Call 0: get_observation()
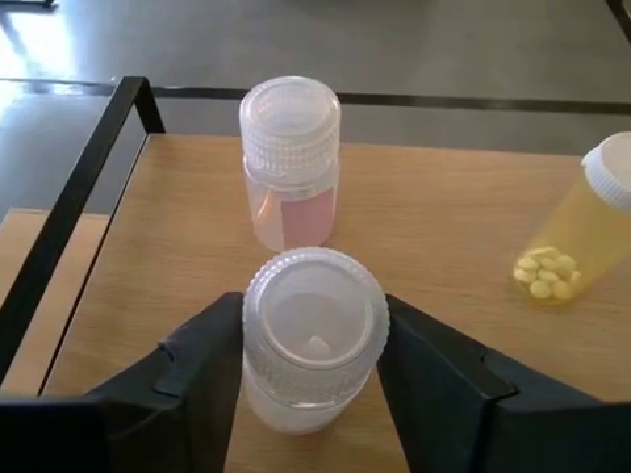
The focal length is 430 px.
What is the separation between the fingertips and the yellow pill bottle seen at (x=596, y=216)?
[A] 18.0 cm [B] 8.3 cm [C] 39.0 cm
[B] 8.3 cm
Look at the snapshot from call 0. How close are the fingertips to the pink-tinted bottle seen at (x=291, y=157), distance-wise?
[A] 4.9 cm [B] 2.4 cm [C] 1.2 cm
[A] 4.9 cm
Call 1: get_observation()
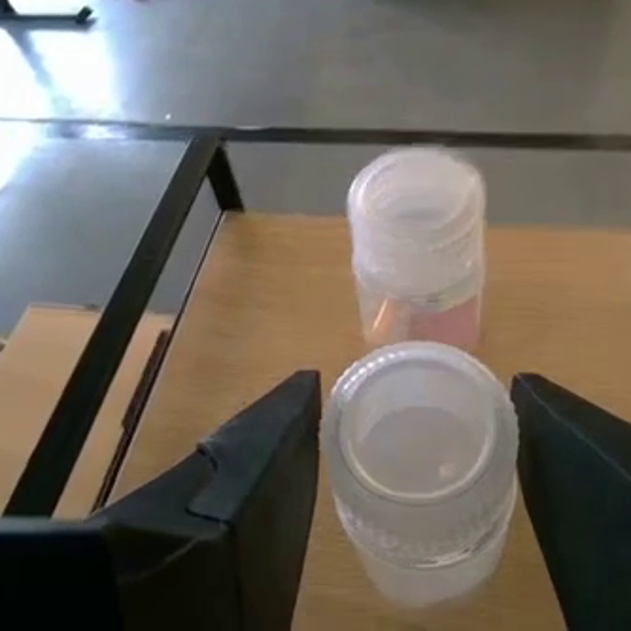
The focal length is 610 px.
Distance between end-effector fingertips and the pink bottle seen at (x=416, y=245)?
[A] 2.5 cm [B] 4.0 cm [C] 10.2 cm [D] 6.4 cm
[B] 4.0 cm
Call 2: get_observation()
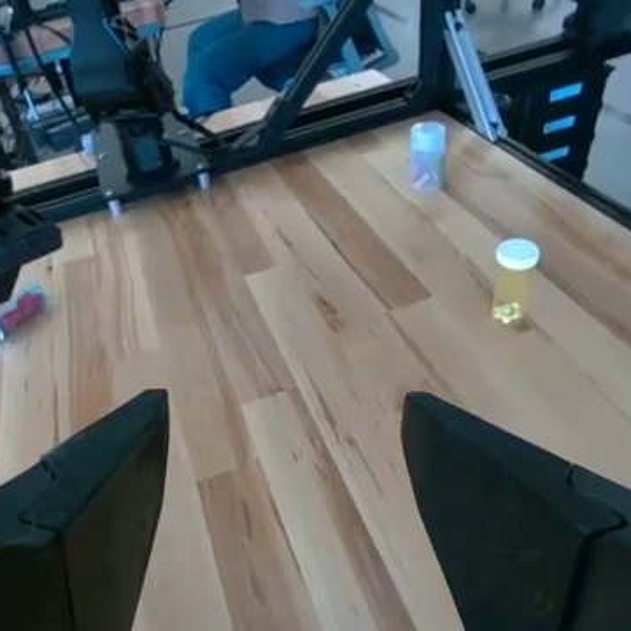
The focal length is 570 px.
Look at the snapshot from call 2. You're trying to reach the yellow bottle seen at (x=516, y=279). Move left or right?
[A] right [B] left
[A] right
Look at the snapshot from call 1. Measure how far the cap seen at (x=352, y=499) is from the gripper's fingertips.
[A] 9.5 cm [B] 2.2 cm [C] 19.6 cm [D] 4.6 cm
[B] 2.2 cm
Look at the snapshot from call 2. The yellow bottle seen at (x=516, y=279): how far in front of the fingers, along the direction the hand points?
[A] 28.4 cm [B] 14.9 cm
[A] 28.4 cm
